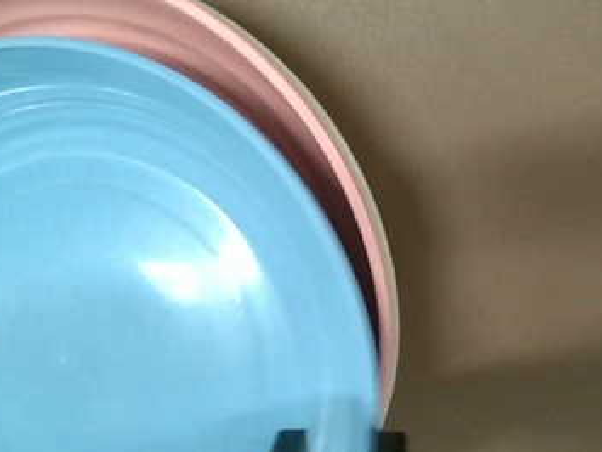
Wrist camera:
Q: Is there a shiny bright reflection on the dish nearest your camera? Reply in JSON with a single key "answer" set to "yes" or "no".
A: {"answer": "yes"}
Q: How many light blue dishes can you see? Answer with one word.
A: One
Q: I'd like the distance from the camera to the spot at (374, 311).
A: ~15.8 cm
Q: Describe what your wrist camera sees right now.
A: A glossy light blue dish is stacked on top of a pink one, with a thin beige rim showing along the pink one's outer edge. They rest on a plain brown surface with soft shadows to the right, and two dark tips, likely my gripper's, poke in at the bottom edge.
